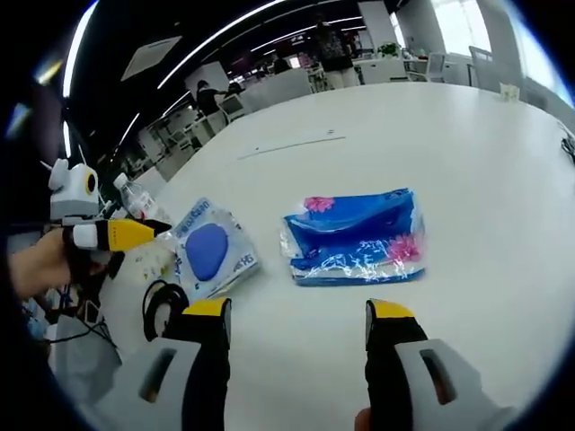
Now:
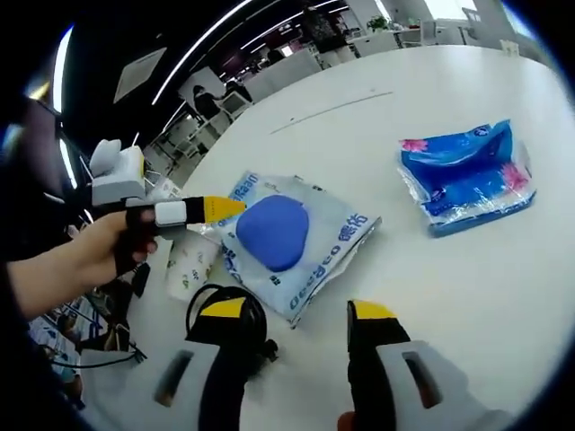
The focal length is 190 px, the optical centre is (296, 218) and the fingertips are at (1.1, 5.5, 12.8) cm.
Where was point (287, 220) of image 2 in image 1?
[215, 245]
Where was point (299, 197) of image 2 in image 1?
[227, 230]
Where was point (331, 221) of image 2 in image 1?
[237, 255]
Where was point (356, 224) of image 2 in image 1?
[244, 262]
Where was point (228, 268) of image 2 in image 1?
[175, 271]
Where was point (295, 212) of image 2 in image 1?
[220, 241]
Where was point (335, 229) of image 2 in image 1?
[236, 261]
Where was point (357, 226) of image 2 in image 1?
[244, 264]
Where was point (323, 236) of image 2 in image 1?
[230, 264]
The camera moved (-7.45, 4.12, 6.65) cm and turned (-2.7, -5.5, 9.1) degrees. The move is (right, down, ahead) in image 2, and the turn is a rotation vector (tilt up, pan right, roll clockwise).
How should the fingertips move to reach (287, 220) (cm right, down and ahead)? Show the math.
In image 1: (215, 245)
Lens distortion: too large to triangulate
Estimated depth ≈ 19.1 cm
Right of the camera = (x − centre x) × depth / focal length = (287 − 296) × 19.1 / 190 = -0.9 cm
Down from the camera = (y − centre y) × depth / focal length = (220 − 218) × 19.1 / 190 = 0.2 cm
From the fingertips = (right, down, depth) − fingertips = (-0.9, 0.2, 19.1) − (1.1, 5.5, 12.8) = (-2.0, -5.3, 6.3) cm
Between the fingers? no
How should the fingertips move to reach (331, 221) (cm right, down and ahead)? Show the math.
In image 1: (237, 255)
Lens distortion: small
Corrected for the turn = (237, 255) rotated by (2.7, 5.5, -9.1) degrees = (262, 252)
Shift in x = 262 − 331 = -69 px
Pixels from centre = 262 − 296 = -34 px
Depth = (focal length × move right − pixels from centre × move ahead) / shift = (190 × (-7.45) − (-34) × 6.65) / (-69) = (-1415.5 − (-226.1)) / (-69) = -1189.4 / (-69) = 17.2 cm
Right of the camera = (x − centre x) × depth / focal length = (331 − 296) × 17.2 / 190 = 3.2 cm
Down from the camera = (y − centre y) × depth / focal length = (221 − 218) × 17.2 / 190 = 0.3 cm
From the fingertips = (right, down, depth) − fingertips = (3.2, 0.3, 17.2) − (1.1, 5.5, 12.8) = (2.1, -5.2, 4.4) cm
Between the fingers? no
